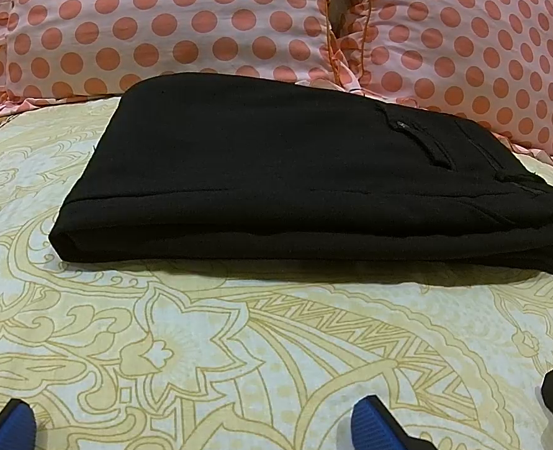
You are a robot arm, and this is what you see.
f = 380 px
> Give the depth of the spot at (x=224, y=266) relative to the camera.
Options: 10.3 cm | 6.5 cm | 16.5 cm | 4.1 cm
16.5 cm
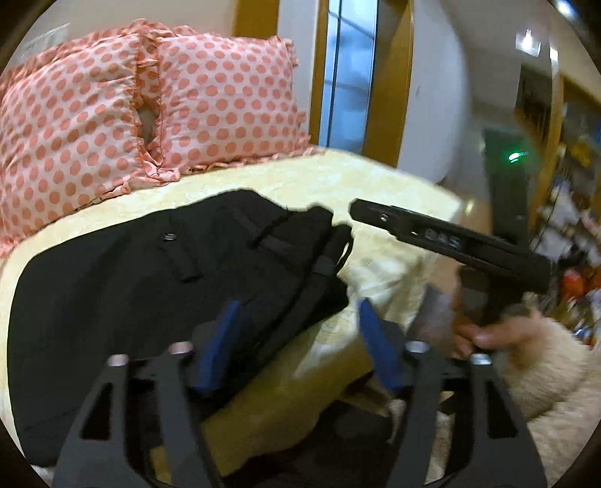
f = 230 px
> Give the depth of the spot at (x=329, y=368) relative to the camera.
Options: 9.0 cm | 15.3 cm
15.3 cm
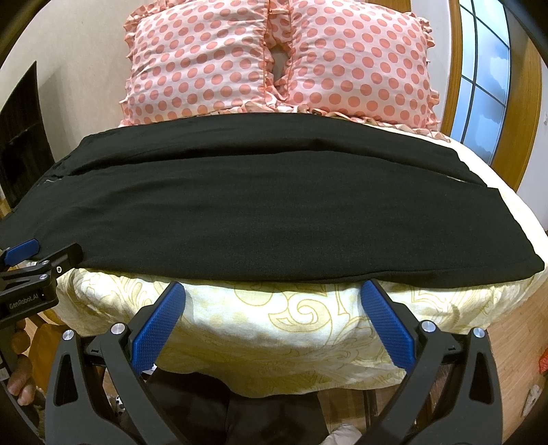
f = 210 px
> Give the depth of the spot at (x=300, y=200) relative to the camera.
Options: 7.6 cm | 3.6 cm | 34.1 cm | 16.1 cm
16.1 cm
